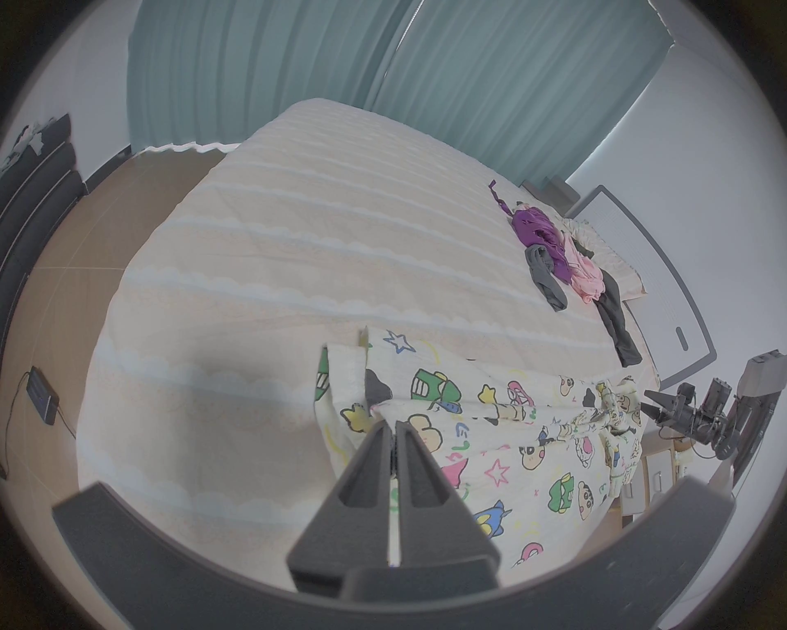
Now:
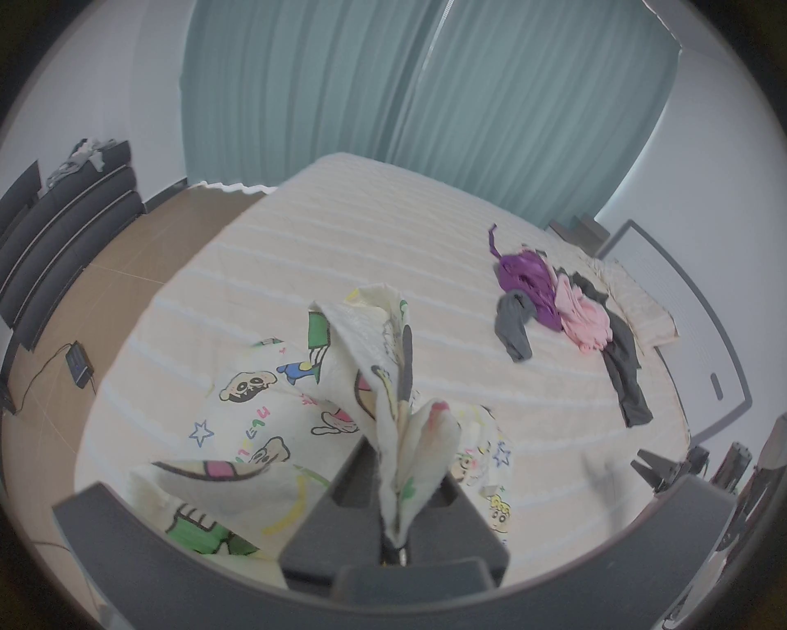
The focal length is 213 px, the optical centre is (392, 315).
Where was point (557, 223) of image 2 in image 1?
[529, 183]
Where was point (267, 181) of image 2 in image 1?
[223, 138]
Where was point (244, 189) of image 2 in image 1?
[198, 148]
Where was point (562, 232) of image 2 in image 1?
[534, 192]
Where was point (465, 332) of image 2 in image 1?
[518, 283]
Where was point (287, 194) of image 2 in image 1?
[283, 132]
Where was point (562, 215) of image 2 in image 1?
[535, 176]
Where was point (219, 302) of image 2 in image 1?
[248, 260]
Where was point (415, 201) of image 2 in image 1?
[419, 150]
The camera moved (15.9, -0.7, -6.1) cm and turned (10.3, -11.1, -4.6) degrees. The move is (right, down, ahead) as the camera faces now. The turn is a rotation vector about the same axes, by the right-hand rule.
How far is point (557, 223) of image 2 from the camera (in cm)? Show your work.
In image 1: (529, 183)
Lens distortion: too large to triangulate
Depth by eye ~ 144.1 cm
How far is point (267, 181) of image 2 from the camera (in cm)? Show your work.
In image 1: (223, 138)
Lens distortion: too large to triangulate
Depth by eye ~ 128.0 cm
